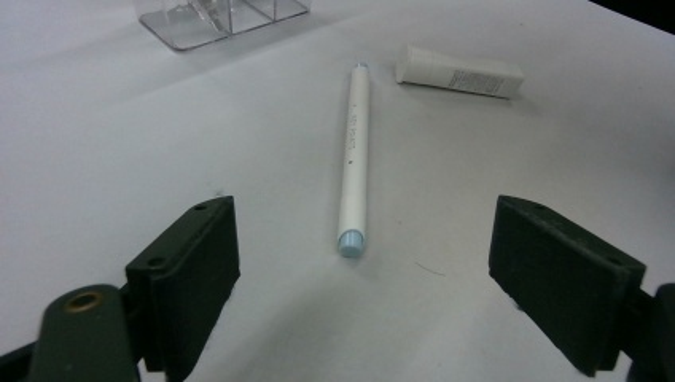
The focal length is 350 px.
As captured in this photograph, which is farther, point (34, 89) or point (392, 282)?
point (34, 89)

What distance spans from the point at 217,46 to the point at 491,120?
20.2cm

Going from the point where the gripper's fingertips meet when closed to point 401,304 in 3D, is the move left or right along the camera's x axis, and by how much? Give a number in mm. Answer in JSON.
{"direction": "right", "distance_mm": 18}

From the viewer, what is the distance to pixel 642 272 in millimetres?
62

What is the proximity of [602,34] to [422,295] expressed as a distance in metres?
0.396

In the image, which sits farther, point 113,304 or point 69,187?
point 69,187

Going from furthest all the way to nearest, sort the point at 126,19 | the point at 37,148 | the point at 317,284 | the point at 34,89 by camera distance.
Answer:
the point at 126,19, the point at 34,89, the point at 37,148, the point at 317,284

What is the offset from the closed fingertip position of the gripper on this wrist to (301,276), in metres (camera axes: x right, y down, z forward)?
(-0.025, 0.029, 0.036)

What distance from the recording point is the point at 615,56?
34.1 cm

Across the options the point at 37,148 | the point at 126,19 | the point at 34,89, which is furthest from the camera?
the point at 126,19

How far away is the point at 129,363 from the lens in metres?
0.047

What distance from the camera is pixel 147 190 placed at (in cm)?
16.4

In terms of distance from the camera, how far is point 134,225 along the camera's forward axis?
152 millimetres

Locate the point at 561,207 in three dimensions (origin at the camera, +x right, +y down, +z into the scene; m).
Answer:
(0.129, 0.009, 0.198)

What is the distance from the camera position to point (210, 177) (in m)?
0.174

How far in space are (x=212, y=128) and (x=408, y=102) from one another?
0.130m

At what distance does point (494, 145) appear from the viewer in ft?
0.735

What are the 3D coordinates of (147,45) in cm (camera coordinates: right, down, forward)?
(-13.1, -10.1, 23.7)

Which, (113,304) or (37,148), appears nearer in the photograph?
(113,304)

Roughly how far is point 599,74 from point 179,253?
38.2cm

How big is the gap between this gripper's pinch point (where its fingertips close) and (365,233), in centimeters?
4.5

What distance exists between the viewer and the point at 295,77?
239 millimetres

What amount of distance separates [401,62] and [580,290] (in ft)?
0.683

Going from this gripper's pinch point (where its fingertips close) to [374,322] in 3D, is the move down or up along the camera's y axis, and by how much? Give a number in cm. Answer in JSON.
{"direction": "down", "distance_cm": 4.6}

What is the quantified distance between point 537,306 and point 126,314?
0.088m

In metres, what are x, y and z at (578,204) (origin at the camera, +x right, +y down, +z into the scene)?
(0.142, 0.008, 0.202)

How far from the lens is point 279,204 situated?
171 millimetres
